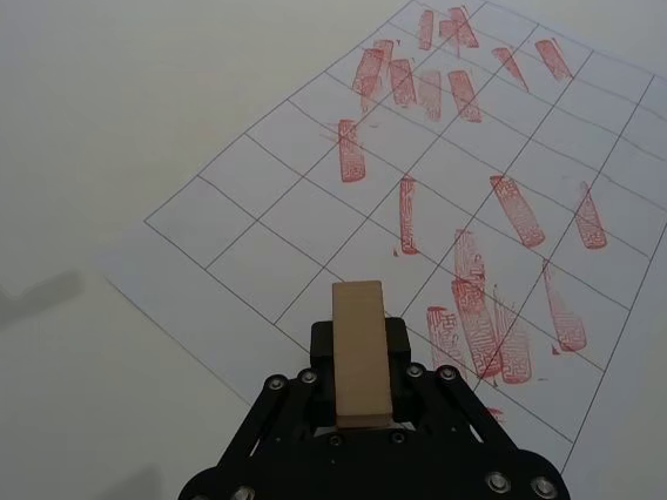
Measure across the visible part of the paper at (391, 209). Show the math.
True size ≈ 18.4 cm
Endpoints: (236, 139), (627, 317)
Size in the image = √((627 - 236)² + (317 - 139)²) = 430 px
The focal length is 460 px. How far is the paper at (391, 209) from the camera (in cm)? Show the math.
Distance from the camera = focal length · true size / size in the image = 460 · 18.4 / 430 = 19.7 cm
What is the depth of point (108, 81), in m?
0.23
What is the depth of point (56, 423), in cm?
15.5
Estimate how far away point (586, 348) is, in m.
0.17
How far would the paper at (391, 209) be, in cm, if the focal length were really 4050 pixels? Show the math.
Distance from the camera = focal length · true size / size in the image = 4050 · 18.4 / 430 = 173.3 cm
